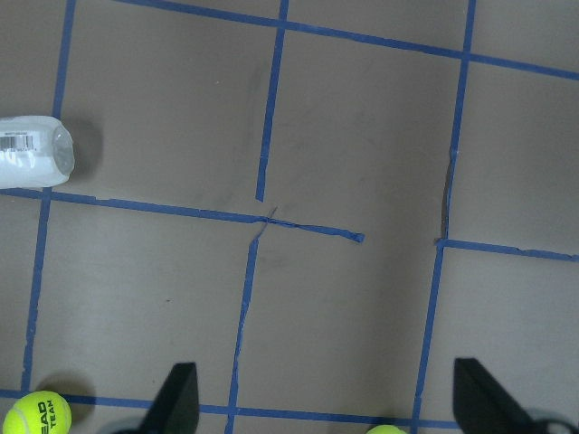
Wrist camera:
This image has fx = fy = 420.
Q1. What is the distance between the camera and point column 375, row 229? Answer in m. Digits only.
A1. 0.53

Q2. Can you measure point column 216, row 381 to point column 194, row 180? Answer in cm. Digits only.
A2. 25

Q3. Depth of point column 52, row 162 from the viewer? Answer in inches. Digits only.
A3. 17

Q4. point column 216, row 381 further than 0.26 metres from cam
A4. yep

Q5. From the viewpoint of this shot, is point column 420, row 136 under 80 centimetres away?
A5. yep

